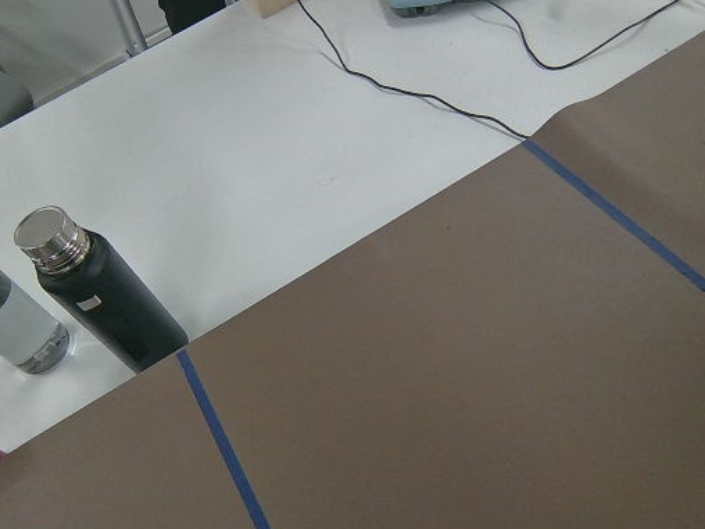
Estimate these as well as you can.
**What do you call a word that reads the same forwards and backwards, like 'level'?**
A palindrome

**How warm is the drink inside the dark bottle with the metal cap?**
I can't tell from a photo how warm its contents are, or whether it holds a drink at all.

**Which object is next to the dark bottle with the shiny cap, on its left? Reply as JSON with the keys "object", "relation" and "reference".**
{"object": "clear bottle", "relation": "next to", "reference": "dark bottle with shiny cap"}

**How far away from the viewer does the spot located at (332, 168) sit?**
roughly 0.856 m

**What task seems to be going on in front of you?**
No task is clearly under way; I just see a table partly covered in brown material, with bottles and cables on it.

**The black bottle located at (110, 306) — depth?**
roughly 0.601 m

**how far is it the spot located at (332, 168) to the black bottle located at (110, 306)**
roughly 0.362 m

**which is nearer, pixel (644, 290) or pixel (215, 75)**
pixel (644, 290)

